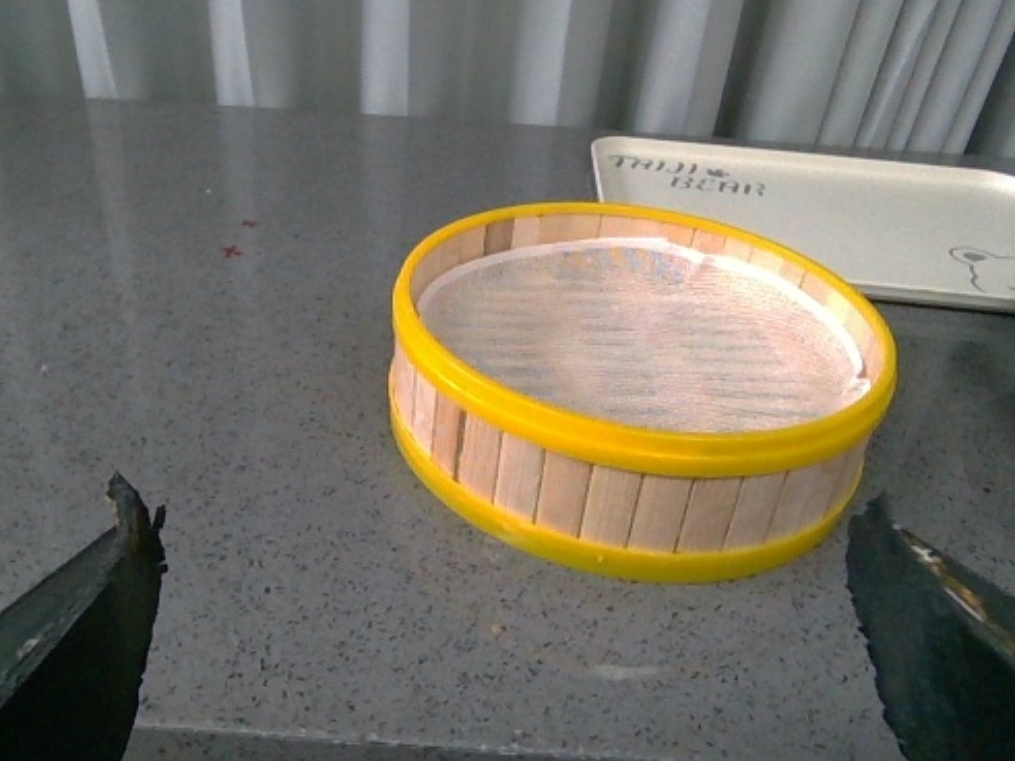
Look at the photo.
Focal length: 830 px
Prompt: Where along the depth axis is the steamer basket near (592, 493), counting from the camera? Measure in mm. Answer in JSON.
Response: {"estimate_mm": 295}

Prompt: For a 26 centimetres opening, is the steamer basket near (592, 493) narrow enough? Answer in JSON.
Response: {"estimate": true}

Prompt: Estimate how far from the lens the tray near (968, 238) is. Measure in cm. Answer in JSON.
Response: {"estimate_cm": 63.0}

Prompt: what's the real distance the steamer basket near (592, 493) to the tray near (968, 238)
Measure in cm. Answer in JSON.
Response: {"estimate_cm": 51.4}

